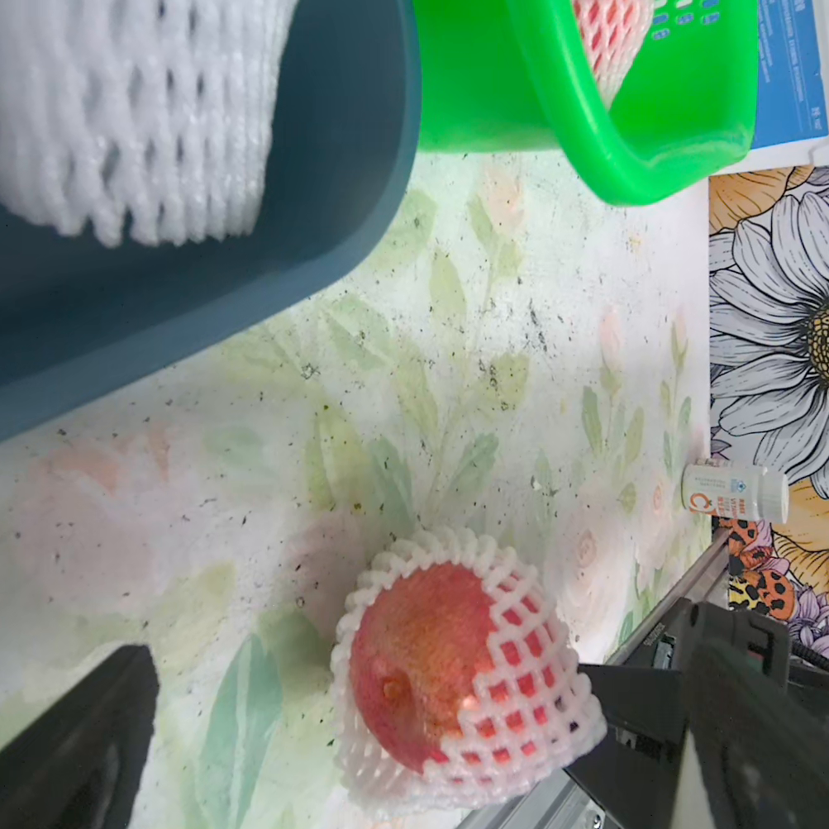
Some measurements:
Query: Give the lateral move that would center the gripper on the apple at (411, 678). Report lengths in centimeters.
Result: left 0.5
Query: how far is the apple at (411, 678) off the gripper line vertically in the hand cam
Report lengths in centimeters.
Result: down 6.0
